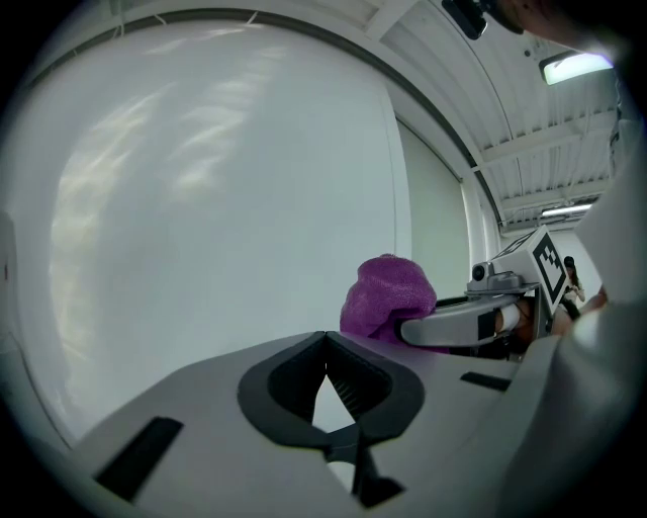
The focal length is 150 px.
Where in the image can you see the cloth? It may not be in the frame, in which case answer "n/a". [388, 294]
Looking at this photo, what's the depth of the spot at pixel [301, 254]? I'd say 352 mm.
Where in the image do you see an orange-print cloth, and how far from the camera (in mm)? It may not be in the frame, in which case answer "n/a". n/a
